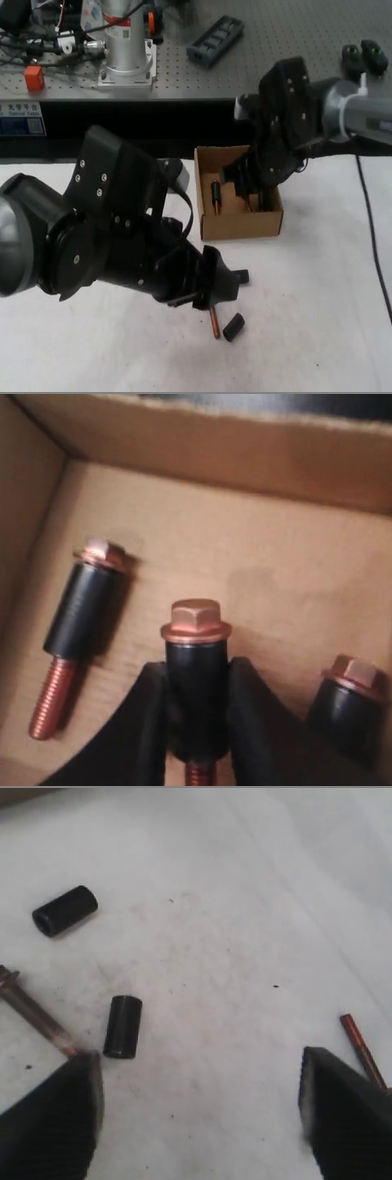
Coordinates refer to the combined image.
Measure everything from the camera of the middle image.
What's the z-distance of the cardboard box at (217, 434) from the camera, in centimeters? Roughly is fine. The depth is 12 centimeters.
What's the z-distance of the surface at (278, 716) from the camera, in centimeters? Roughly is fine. The depth is 9 centimeters.
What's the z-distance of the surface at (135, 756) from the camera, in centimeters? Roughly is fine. The depth is 7 centimeters.
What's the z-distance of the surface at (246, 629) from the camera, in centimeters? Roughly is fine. The depth is 14 centimeters.
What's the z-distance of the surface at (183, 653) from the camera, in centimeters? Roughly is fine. The depth is 11 centimeters.
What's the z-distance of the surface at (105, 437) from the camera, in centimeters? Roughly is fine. The depth is 14 centimeters.
